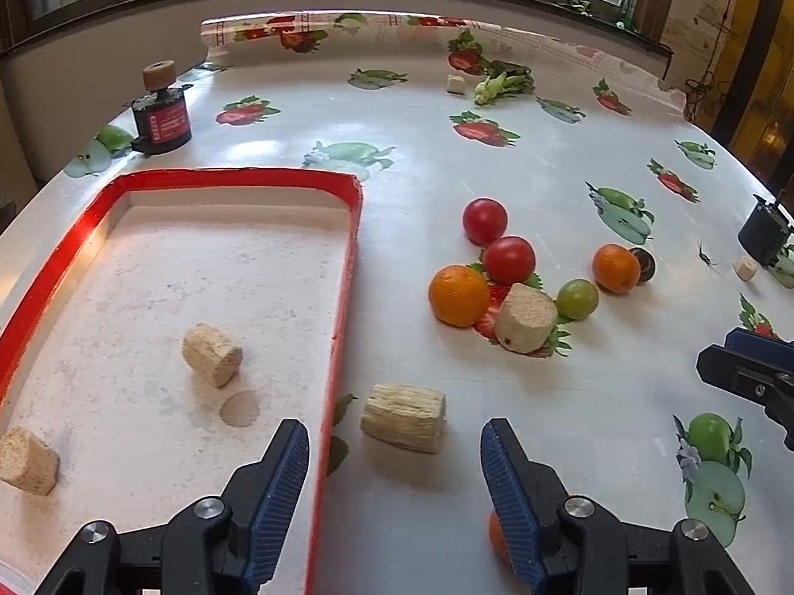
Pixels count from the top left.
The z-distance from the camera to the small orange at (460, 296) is 22 cm.
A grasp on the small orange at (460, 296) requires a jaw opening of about 3 cm.
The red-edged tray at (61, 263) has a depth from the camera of 21 cm.
